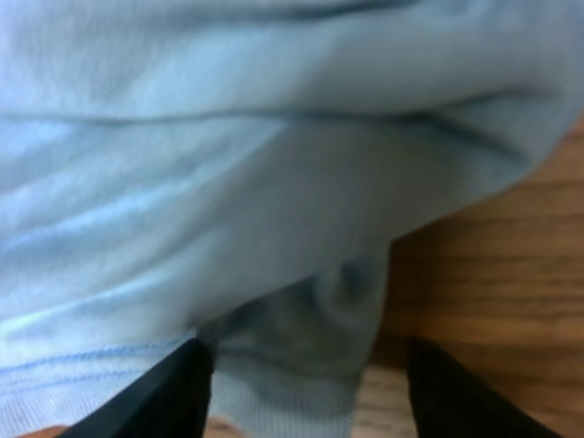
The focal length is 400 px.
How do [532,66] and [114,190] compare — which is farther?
[114,190]

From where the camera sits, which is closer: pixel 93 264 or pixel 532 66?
pixel 532 66

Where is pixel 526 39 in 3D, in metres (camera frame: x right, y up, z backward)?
(0.044, 0.034, -0.071)

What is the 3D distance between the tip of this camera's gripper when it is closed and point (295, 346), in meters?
0.005

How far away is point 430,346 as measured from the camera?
0.086m

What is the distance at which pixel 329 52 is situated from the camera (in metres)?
0.079

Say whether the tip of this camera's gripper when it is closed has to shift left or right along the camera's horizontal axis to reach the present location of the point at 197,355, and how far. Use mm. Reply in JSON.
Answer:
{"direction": "left", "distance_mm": 24}

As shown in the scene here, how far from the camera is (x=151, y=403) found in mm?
64

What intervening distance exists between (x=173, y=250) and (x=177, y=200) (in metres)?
0.012

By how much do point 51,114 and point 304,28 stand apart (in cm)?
6.2

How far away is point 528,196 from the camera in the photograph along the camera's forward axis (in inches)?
3.41

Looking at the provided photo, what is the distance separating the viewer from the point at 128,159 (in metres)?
0.095

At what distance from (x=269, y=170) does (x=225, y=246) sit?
0.020 meters

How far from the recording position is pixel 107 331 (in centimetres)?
10.2

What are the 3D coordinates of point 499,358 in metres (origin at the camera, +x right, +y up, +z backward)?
(0.050, -0.034, -0.093)

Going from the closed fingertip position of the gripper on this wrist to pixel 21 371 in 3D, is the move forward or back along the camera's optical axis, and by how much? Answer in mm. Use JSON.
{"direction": "forward", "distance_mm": 18}

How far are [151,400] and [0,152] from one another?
7.6 centimetres

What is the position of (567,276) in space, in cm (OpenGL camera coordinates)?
(6.3, -1.3, -8.7)

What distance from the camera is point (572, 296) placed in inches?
3.46

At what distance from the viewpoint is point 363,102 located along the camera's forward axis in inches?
3.17

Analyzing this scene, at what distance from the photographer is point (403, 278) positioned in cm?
9.4

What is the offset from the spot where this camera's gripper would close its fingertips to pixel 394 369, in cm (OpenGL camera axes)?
(2.2, -0.4, -0.4)

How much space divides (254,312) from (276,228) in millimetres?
22

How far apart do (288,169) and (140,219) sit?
39mm
